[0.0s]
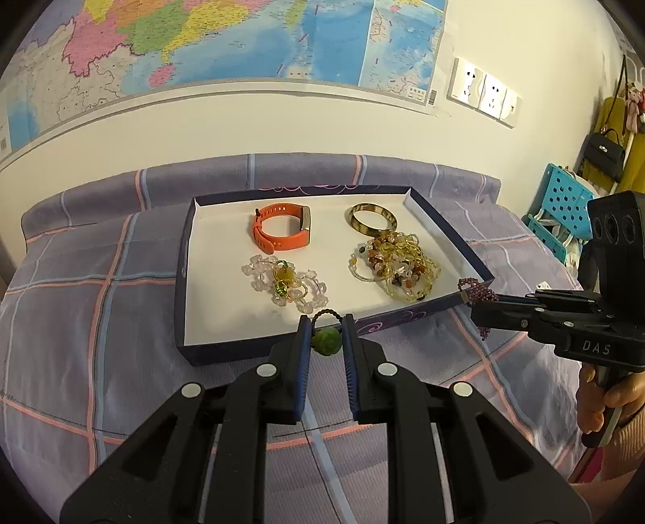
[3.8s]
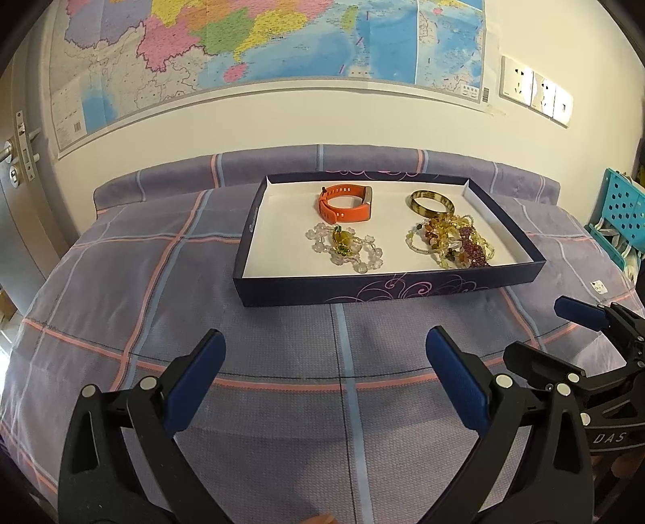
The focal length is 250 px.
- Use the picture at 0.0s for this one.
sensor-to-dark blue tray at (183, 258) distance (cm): 19
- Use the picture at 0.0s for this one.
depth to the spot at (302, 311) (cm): 20
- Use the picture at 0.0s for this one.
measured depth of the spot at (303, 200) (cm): 30
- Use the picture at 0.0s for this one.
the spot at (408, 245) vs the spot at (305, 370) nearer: spot at (305, 370)
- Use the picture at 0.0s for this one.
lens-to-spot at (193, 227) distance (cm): 24
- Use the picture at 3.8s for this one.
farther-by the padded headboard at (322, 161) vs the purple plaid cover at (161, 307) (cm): 18
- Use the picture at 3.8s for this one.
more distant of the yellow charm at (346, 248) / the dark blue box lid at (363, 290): yellow charm
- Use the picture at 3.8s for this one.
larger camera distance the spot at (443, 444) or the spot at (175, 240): spot at (175, 240)
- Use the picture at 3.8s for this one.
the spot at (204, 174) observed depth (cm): 36
